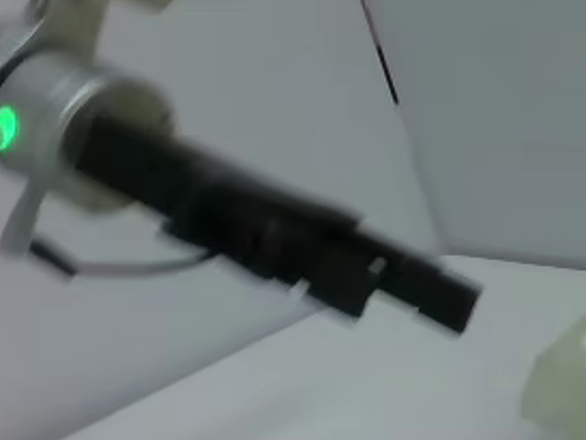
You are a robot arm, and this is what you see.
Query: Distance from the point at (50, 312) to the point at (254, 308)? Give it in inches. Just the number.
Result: 6.3
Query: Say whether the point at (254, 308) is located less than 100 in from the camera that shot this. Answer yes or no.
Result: yes
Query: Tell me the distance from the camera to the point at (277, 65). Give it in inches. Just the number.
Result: 40.9
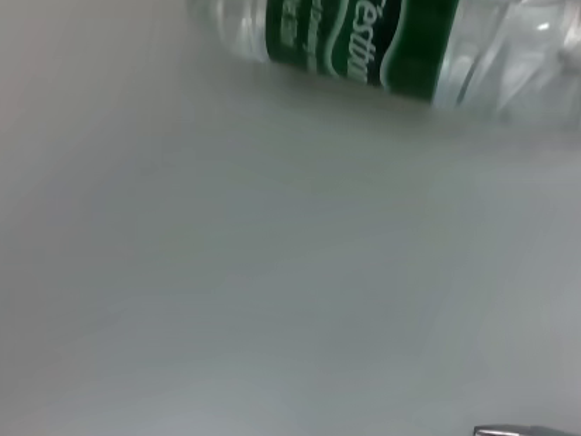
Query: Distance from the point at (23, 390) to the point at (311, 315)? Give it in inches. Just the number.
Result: 3.6
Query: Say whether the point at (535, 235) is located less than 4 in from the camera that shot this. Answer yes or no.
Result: no
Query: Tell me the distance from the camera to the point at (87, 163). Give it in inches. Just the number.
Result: 11.5
